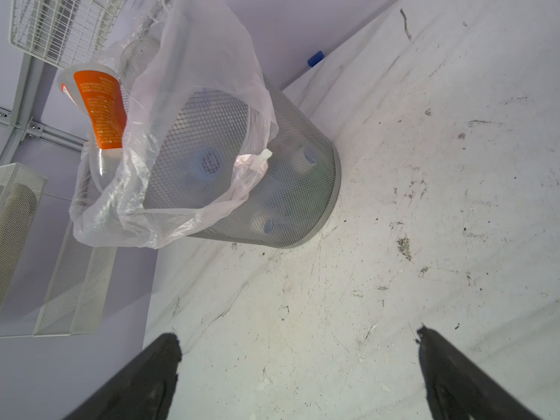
### From the camera, how far is point (419,236)?
(A) 19 cm
(B) 29 cm
B

### Farther one, point (558,108) or point (41,240)?
(A) point (41,240)
(B) point (558,108)
A

### Give me the direct distance from point (139,301) to point (281,343).
(A) 202 cm
(B) 110 cm
(C) 60 cm
(D) 371 cm
C

### Estimate depth: point (347,80).
(A) 86 cm
(B) 168 cm
(C) 330 cm
(D) 44 cm
D

### What's the range from the camera to point (139,301)?
(A) 81 cm
(B) 25 cm
(C) 45 cm
(D) 146 cm
A

### Could you estimate how far point (47,313) is from the camera?
(A) 114 cm
(B) 37 cm
(C) 21 cm
(D) 65 cm
D

